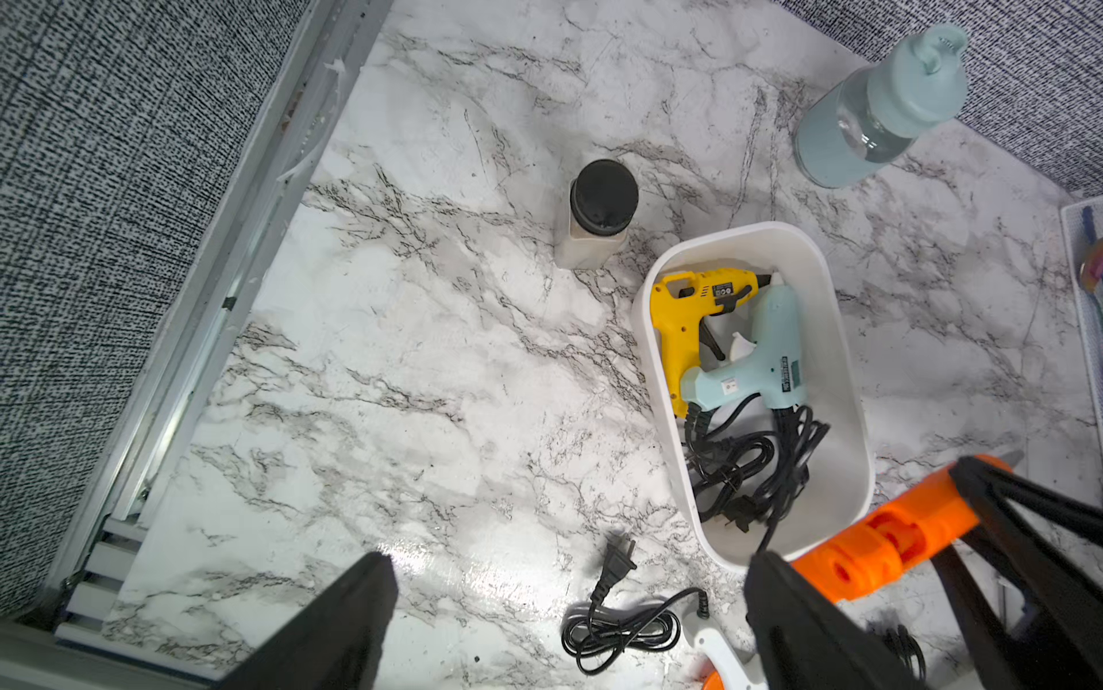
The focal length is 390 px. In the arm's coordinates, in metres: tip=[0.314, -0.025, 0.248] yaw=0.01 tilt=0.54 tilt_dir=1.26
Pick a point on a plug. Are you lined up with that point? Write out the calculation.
Plug: pixel (618, 564)
Spot straight below the gripper: (512, 427)
Gap right in the image ≈ 0.088 m
Gap up in the image ≈ -0.108 m
Image right, in the arm's axes = (cos(yaw), sin(yaw)) = (cos(0.01), sin(0.01)) = (1.000, 0.010)
Image up, in the arm's axes = (-sin(yaw), cos(yaw)) = (-0.010, 1.000)
Move = gap right * image right + gap up * image up = 0.088 * (1.000, 0.010) + (-0.108) * (-0.010, 1.000) = (0.089, -0.107) m
New position = tip + move = (0.314, -0.025) + (0.089, -0.107) = (0.403, -0.132) m
Distance to move = sqrt(0.089^2 + (-0.107)^2) = 0.139 m
Lined up (within 0.02 m)? 0.139 >= 0.02, so no
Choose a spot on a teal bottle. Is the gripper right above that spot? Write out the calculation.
Teal bottle: pixel (905, 94)
Spot straight below the gripper: (512, 427)
Gap right in the image ≈ 0.280 m
Gap up in the image ≈ 0.236 m
Image right, in the arm's axes = (cos(yaw), sin(yaw)) = (cos(0.01), sin(0.01)) = (1.000, 0.010)
Image up, in the arm's axes = (-sin(yaw), cos(yaw)) = (-0.010, 1.000)
Move = gap right * image right + gap up * image up = 0.280 * (1.000, 0.010) + 0.236 * (-0.010, 1.000) = (0.278, 0.239) m
New position = tip + move = (0.314, -0.025) + (0.278, 0.239) = (0.592, 0.214) m
Distance to move = sqrt(0.278^2 + 0.239^2) = 0.367 m
Lined up (within 0.02 m)? 0.367 >= 0.02, so no
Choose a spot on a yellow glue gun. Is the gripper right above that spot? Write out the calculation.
Yellow glue gun: pixel (718, 291)
Spot straight below the gripper: (512, 427)
Gap right in the image ≈ 0.170 m
Gap up in the image ≈ 0.108 m
Image right, in the arm's axes = (cos(yaw), sin(yaw)) = (cos(0.01), sin(0.01)) = (1.000, 0.010)
Image up, in the arm's axes = (-sin(yaw), cos(yaw)) = (-0.010, 1.000)
Move = gap right * image right + gap up * image up = 0.170 * (1.000, 0.010) + 0.108 * (-0.010, 1.000) = (0.169, 0.110) m
New position = tip + move = (0.314, -0.025) + (0.169, 0.110) = (0.483, 0.085) m
Distance to move = sqrt(0.169^2 + 0.110^2) = 0.202 m
Lined up (within 0.02 m)? 0.202 >= 0.02, so no
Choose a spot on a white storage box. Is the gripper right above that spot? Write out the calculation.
White storage box: pixel (767, 248)
Spot straight below the gripper: (512, 427)
Gap right in the image ≈ 0.205 m
Gap up in the image ≈ 0.140 m
Image right, in the arm's axes = (cos(yaw), sin(yaw)) = (cos(0.01), sin(0.01)) = (1.000, 0.010)
Image up, in the arm's axes = (-sin(yaw), cos(yaw)) = (-0.010, 1.000)
Move = gap right * image right + gap up * image up = 0.205 * (1.000, 0.010) + 0.140 * (-0.010, 1.000) = (0.204, 0.142) m
New position = tip + move = (0.314, -0.025) + (0.204, 0.142) = (0.518, 0.117) m
Distance to move = sqrt(0.204^2 + 0.142^2) = 0.249 m
Lined up (within 0.02 m)? 0.249 >= 0.02, so no
